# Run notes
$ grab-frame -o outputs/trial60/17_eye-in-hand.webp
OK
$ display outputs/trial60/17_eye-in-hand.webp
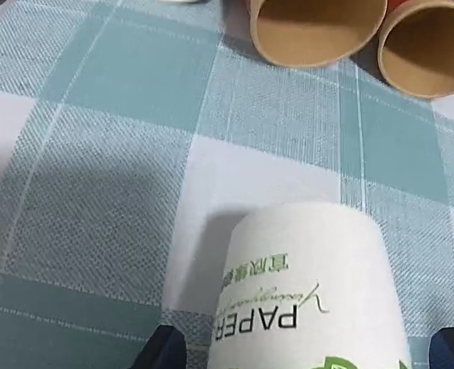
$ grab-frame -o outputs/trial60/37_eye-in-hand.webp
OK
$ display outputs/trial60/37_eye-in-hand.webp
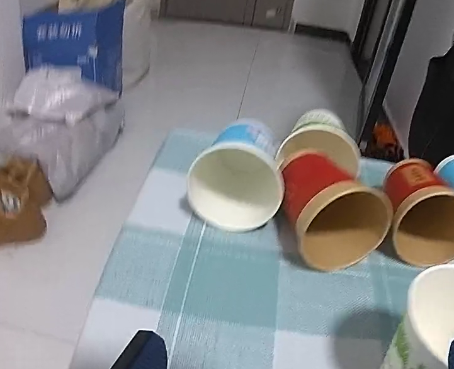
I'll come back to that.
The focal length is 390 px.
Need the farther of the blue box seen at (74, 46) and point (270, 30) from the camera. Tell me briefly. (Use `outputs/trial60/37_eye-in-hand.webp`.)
The more distant is point (270, 30).

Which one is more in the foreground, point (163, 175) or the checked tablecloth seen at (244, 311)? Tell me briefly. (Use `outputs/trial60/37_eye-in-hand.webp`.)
The checked tablecloth seen at (244, 311) is the nearer one.

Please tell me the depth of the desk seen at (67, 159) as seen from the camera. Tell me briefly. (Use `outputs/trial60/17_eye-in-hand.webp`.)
The camera is 147 millimeters from the desk seen at (67, 159).

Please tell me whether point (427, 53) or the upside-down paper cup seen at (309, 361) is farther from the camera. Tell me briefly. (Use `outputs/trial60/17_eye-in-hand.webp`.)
Point (427, 53).

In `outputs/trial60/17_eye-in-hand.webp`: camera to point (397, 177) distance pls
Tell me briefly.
It's about 186 millimeters away.

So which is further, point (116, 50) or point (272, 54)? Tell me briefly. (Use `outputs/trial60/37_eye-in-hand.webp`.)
The farther one is point (272, 54).

